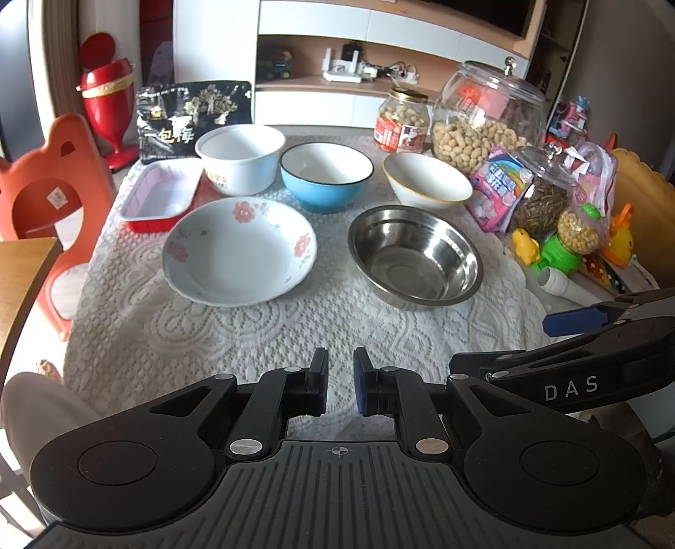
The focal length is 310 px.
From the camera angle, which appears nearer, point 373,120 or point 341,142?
point 341,142

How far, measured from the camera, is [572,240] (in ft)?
1.31

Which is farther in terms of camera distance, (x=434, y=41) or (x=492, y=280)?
(x=434, y=41)

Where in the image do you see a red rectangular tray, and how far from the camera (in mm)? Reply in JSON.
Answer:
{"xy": [163, 197], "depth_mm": 468}

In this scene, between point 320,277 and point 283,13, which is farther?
point 283,13

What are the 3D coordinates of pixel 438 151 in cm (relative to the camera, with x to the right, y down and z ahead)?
(23.2, -29.6, 66.6)

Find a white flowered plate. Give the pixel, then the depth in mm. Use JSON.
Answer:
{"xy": [241, 251], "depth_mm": 400}

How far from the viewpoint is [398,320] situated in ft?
1.21

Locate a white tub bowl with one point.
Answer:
(241, 158)

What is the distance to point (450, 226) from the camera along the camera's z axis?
16.35 inches

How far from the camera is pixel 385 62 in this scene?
1.75 meters

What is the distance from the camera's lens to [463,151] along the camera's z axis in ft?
1.94

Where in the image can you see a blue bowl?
[326,175]

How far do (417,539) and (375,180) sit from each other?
588 mm

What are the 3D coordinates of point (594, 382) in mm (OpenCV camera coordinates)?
(95, 38, 83)

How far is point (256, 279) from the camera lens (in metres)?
0.38

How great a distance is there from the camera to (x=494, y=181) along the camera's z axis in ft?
1.67

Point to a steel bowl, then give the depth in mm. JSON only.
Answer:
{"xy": [416, 256], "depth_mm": 440}

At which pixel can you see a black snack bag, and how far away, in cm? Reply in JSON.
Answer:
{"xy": [194, 114], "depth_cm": 48.1}

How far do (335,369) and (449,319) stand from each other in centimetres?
16.1

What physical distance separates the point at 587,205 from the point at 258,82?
1713 mm

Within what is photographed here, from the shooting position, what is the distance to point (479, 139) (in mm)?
570

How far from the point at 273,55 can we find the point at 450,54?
1061 mm
